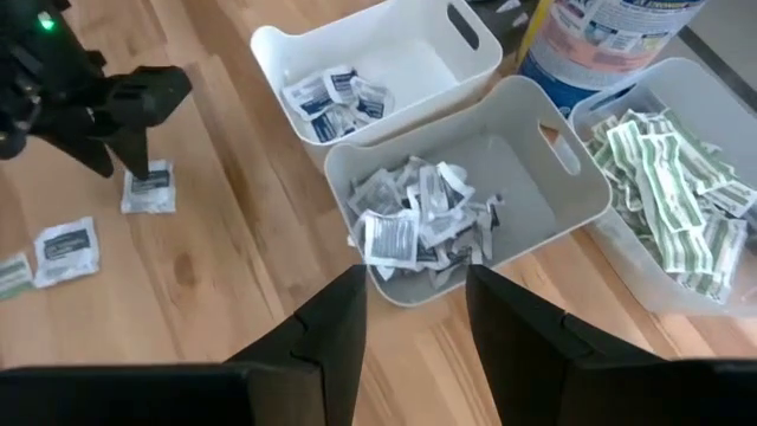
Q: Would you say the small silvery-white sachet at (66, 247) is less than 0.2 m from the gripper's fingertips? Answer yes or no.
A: No.
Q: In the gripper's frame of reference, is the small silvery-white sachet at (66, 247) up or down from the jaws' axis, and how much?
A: Down 0.094 m.
